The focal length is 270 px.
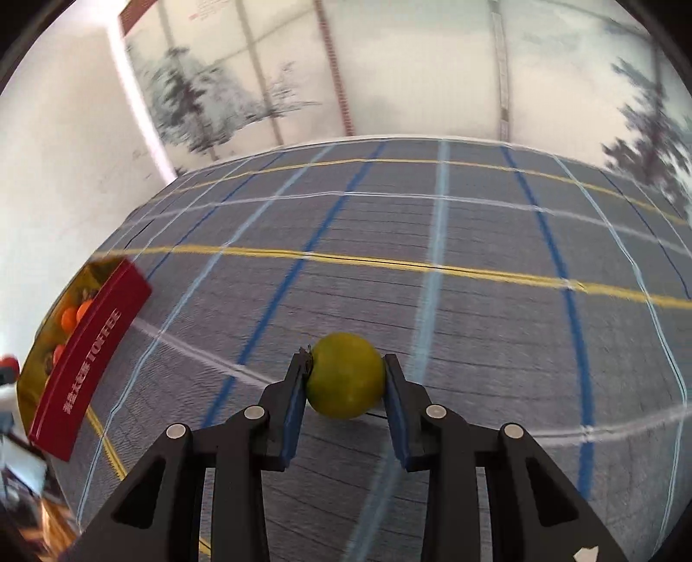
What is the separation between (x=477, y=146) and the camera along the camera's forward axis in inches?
13.58

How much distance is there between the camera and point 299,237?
23.8 centimetres

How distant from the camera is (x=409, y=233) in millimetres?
211

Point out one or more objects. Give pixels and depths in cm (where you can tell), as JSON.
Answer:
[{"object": "tin", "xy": [82, 368]}, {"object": "checked tablecloth", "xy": [476, 329], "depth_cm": 14.0}, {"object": "yellow-green fruit", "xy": [345, 375], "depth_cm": 9.6}]

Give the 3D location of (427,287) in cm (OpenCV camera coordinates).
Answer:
(5.4, -0.3, 16.8)

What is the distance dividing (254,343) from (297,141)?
106.9 centimetres

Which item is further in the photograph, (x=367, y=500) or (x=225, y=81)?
(x=225, y=81)

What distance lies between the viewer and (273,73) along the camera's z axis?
0.774 metres

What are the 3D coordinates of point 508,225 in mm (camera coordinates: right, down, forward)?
(144, -59, 196)

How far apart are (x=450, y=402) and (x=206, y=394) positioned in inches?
5.59

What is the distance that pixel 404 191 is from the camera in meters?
0.262

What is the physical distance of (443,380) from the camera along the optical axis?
0.124 m

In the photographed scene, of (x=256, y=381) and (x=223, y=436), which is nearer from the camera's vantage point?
(x=223, y=436)

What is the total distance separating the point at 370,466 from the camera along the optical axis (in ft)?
0.336

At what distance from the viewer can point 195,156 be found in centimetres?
128.7

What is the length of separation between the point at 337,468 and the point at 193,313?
6.58 inches

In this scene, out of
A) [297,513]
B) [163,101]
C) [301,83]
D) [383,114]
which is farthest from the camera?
[163,101]

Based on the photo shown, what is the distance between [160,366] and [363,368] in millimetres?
166
